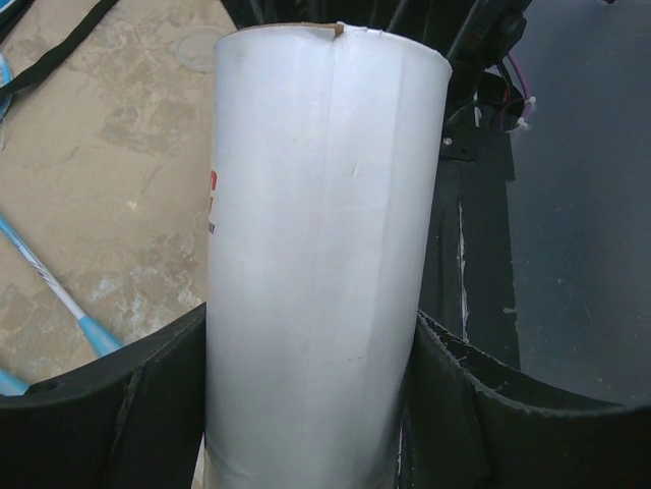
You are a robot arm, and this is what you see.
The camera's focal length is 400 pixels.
Please tell me whether the spot at (107, 100) or the white tube at (321, 204) is farther from the camera. If it isn't there, say "none". Answer: The spot at (107, 100).
depth of the spot at (448, 396) Answer: 9.2 centimeters.
